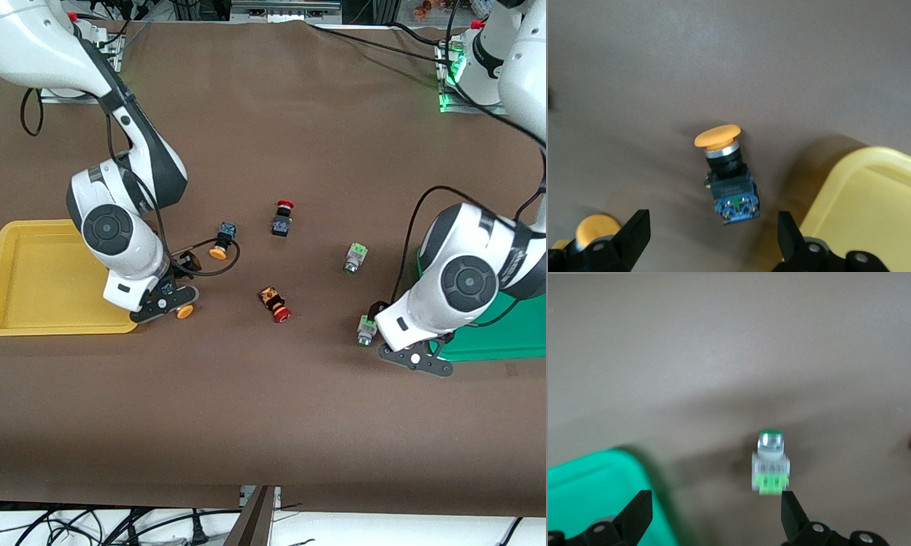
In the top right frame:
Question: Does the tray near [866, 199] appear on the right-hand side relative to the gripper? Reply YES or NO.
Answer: YES.

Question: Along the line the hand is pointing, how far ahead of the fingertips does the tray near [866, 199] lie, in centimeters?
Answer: 3.6

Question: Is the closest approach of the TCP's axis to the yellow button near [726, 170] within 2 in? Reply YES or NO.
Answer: YES.

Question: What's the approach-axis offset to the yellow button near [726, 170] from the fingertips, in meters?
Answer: 0.012

